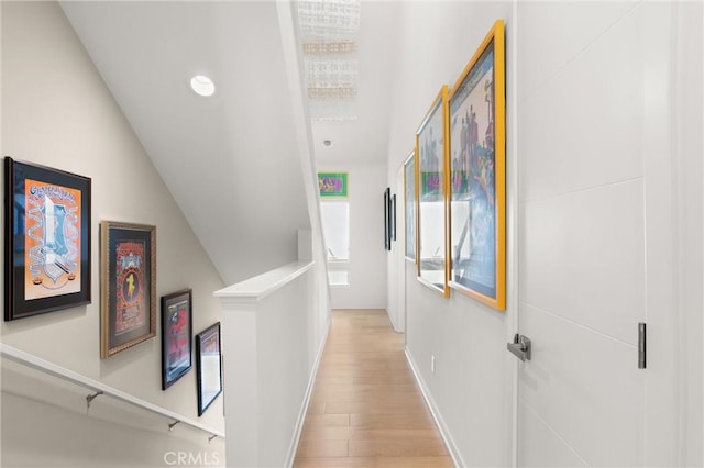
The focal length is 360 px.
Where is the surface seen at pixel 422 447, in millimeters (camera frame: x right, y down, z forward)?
(423, 1275, 2119)

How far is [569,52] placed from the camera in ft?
3.10

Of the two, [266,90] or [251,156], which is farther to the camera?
[251,156]

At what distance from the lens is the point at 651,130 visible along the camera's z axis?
26.0 inches

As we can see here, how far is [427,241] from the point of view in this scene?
2.71 metres

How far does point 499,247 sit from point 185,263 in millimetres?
2798

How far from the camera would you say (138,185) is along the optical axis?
255 centimetres

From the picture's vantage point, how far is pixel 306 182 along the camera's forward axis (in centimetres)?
286

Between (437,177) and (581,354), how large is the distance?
159 centimetres

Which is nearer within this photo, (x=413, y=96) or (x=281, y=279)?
(x=281, y=279)

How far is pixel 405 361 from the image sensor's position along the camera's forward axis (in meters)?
3.54

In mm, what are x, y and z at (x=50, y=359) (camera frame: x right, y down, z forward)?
(-1531, 639, 1803)

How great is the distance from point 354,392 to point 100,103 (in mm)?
2693

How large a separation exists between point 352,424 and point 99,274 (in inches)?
73.9

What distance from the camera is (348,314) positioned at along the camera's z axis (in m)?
5.72

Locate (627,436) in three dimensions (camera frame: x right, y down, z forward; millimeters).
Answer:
(575, 423, 742)

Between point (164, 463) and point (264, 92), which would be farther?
point (164, 463)

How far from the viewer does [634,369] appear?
2.37 ft

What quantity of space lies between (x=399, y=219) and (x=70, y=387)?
11.5 ft

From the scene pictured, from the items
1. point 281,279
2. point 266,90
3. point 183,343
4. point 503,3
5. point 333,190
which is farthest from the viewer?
point 333,190

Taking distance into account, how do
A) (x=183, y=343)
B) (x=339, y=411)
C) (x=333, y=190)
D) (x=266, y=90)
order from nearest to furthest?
(x=266, y=90) → (x=339, y=411) → (x=183, y=343) → (x=333, y=190)

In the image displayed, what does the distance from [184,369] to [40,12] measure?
2.69 metres

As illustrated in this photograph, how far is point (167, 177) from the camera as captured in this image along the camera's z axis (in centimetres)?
282
